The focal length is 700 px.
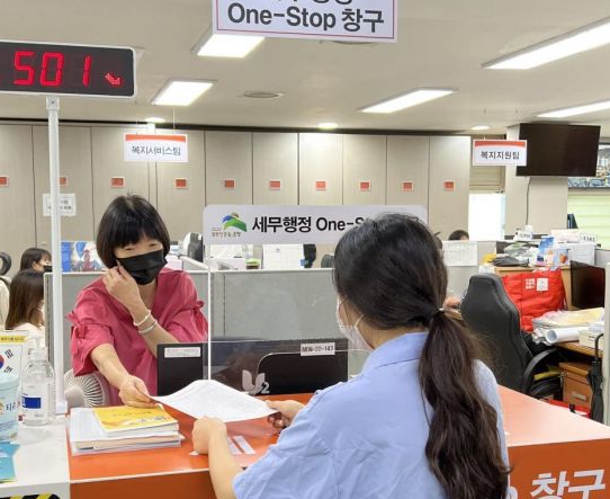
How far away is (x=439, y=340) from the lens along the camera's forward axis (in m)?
1.12

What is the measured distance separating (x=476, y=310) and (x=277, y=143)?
680 centimetres

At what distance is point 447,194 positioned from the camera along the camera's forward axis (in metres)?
11.2

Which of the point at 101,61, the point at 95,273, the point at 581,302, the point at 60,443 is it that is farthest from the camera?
the point at 581,302

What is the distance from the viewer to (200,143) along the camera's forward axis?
10.2 m

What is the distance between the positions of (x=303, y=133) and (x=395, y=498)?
9.75m

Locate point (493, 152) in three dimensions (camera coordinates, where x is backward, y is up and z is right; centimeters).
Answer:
(-874, 119, 232)

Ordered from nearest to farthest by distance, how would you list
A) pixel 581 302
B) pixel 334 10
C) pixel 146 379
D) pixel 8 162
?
pixel 146 379 < pixel 334 10 < pixel 581 302 < pixel 8 162

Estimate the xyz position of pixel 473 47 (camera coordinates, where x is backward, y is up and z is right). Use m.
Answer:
(-5.41, 1.53, 1.28)

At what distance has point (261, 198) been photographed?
34.3 ft

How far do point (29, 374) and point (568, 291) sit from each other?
4.37 meters

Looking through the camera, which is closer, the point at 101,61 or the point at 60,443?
the point at 60,443

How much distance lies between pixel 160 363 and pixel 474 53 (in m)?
4.54

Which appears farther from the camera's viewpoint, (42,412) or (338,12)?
(338,12)

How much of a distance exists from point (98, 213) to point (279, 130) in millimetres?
2918

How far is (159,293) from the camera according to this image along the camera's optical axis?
7.59ft

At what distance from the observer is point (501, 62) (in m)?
5.86

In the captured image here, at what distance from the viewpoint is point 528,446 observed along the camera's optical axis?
1.56 meters

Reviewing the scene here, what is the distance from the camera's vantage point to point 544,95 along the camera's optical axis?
7.75 meters

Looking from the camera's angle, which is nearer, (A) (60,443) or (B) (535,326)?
(A) (60,443)

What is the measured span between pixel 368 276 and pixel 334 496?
0.35 m

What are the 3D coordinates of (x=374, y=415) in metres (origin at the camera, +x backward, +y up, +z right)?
(-1.08, -0.26, 0.11)

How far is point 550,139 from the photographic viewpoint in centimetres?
1016
